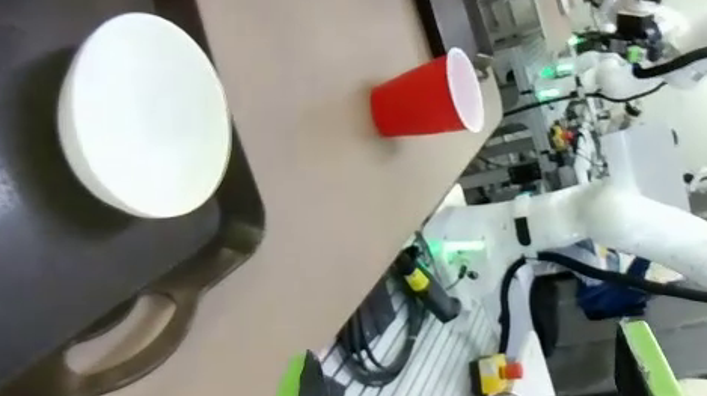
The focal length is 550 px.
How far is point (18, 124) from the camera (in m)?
0.240
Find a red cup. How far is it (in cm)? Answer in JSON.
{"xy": [436, 98], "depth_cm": 59.5}
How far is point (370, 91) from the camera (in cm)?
65.6
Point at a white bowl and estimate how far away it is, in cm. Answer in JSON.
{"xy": [145, 116], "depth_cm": 30.0}
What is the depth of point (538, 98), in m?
3.261
